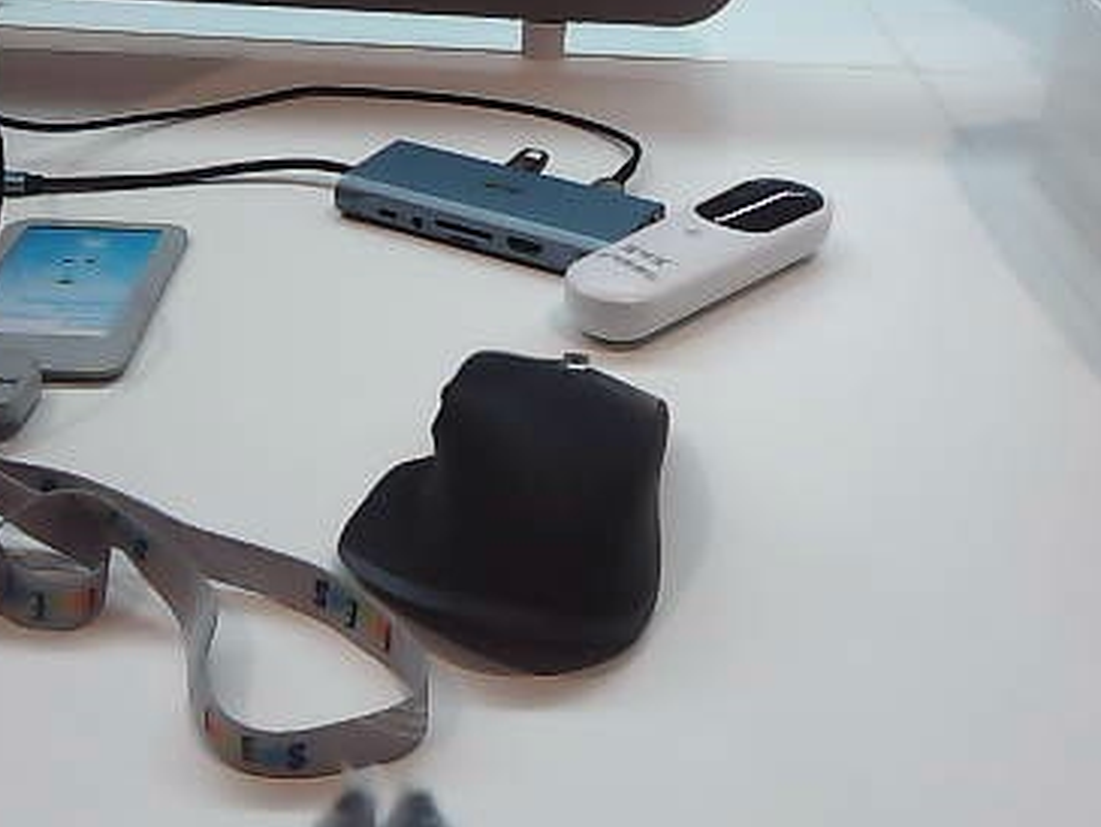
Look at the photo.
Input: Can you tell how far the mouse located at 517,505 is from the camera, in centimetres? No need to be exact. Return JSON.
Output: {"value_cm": 33}
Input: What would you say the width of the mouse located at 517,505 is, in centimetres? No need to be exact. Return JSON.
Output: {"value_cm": 7}
